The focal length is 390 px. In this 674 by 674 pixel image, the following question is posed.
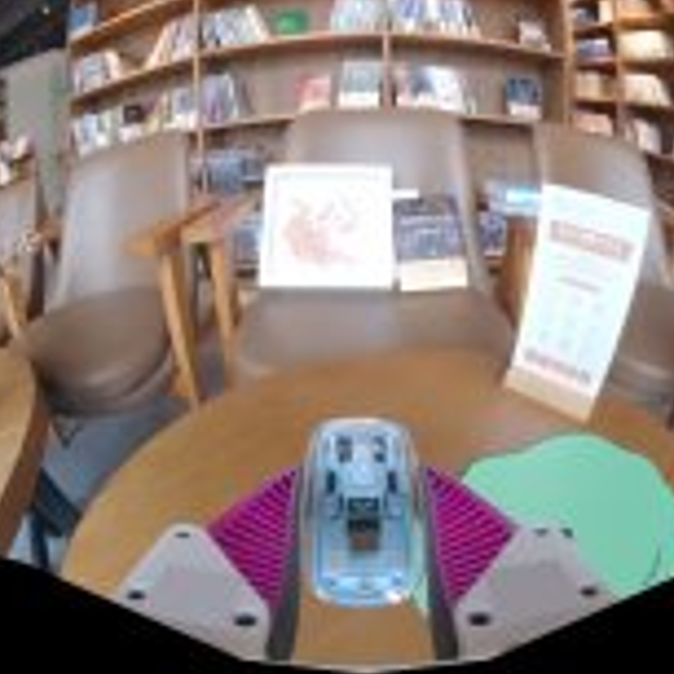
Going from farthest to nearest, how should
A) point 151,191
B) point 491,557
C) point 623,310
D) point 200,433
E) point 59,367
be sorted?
point 151,191 > point 59,367 > point 200,433 > point 623,310 > point 491,557

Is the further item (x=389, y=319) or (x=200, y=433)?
(x=389, y=319)

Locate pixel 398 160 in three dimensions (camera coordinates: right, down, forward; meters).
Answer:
(0.144, -0.427, 0.859)

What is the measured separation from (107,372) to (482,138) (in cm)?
196.9

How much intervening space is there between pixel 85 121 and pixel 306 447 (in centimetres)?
220.6

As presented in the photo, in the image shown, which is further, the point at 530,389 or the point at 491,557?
the point at 530,389

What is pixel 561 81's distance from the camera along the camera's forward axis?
130.3 cm

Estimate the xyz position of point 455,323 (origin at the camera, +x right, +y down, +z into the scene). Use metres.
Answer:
(0.221, -0.024, 0.698)

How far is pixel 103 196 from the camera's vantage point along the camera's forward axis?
0.901 m

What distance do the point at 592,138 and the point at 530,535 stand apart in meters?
1.151

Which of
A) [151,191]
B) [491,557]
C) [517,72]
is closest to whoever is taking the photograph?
[491,557]

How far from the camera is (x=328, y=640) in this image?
7.49 inches

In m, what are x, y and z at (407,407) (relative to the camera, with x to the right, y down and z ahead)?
(0.070, 0.071, 0.381)

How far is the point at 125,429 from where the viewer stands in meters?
1.096

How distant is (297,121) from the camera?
2.837 feet

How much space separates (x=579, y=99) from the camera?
7.925 ft

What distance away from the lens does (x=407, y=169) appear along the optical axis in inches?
33.84

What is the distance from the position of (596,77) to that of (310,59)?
8.208 ft

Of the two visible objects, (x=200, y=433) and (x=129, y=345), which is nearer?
(x=200, y=433)

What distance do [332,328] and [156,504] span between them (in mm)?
474

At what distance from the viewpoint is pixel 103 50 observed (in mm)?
1423

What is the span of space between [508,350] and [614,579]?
18.59 inches

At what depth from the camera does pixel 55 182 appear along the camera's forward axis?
378.4 centimetres
